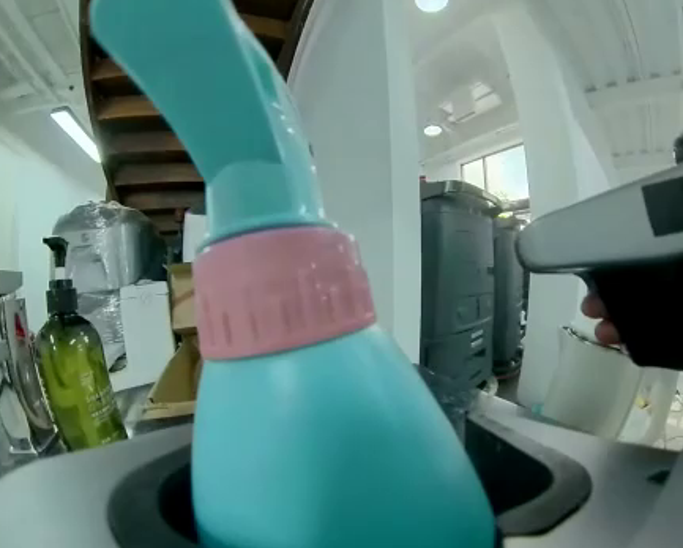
The spot at pixel (x=440, y=190) lies at roughly seventy-nine centimetres from the camera.
The range from the camera to the spot at pixel (x=551, y=234) is eight centimetres.
From the viewpoint of this photo, the spot at pixel (x=500, y=379) is one hundred thirteen centimetres away.
Of the spot at pixel (x=447, y=191) and the spot at pixel (x=175, y=182), the lower depth value goes to the spot at pixel (x=447, y=191).
The spot at pixel (x=488, y=338) has a depth from the camera of ninety-five centimetres.
